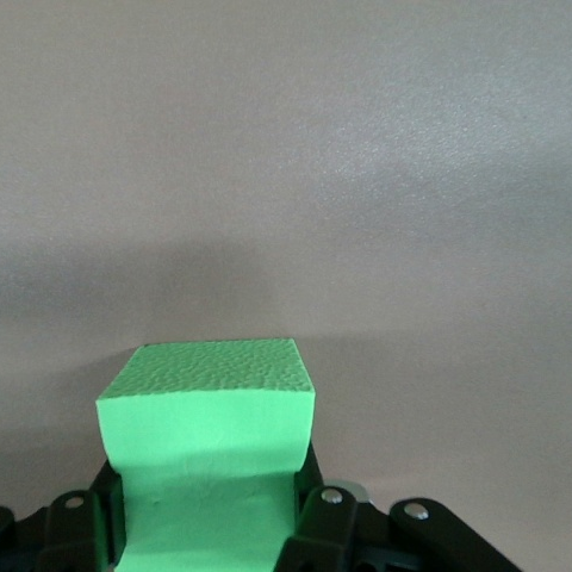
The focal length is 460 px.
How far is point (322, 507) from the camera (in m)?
0.110
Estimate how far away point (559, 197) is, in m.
0.175
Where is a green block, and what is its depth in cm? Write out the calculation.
Position in the image: (206, 420)
Edges: (107, 455), (304, 455)
Apparent size = 304 - 107 = 197 px
Actual size: about 5.4 cm
Distance from the camera = focal length * actual size / apparent size = 460 * 5.4 / 197 = 12.6 cm
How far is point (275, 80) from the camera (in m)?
0.168
